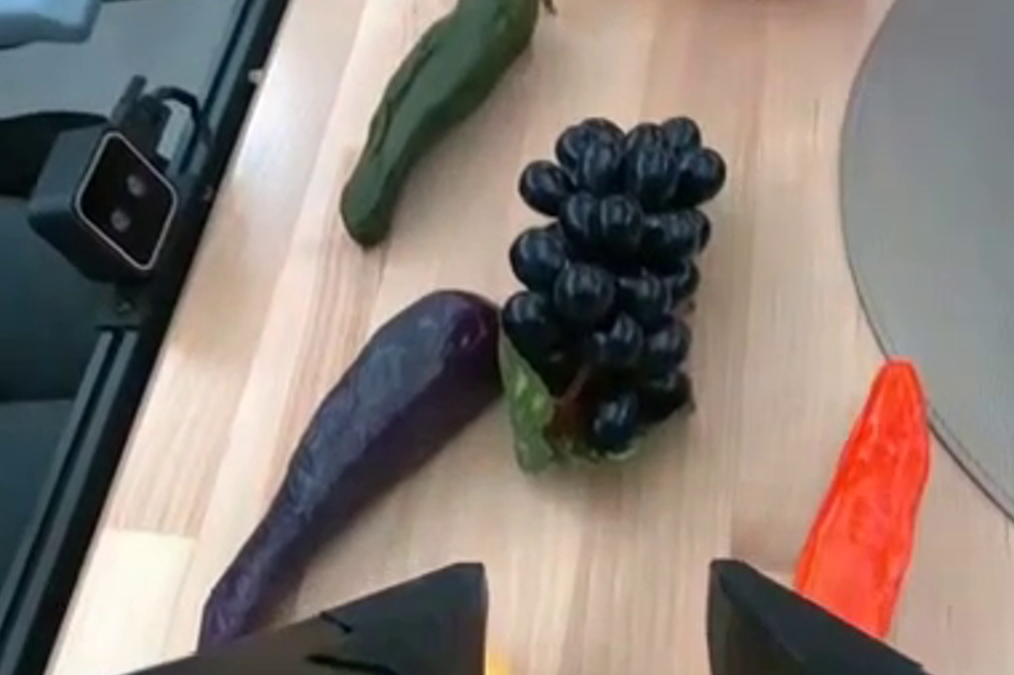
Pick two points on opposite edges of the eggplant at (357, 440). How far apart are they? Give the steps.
Real span ≈ 12.1 cm
Opposite edges: (229, 564), (494, 309)
Apparent span = √((494 − 229)² + (564 − 309)²) = 368 px
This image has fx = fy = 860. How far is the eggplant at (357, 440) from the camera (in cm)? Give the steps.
Depth = focal length × real span / apparent span = 860 × 12.1 / 368 = 28.3 cm
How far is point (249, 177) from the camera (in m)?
0.382
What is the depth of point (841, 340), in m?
0.283
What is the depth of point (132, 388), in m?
0.345
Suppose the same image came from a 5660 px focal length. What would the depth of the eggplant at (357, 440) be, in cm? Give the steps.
Depth = focal length × real span / apparent span = 5660 × 12.1 / 368 = 186.1 cm
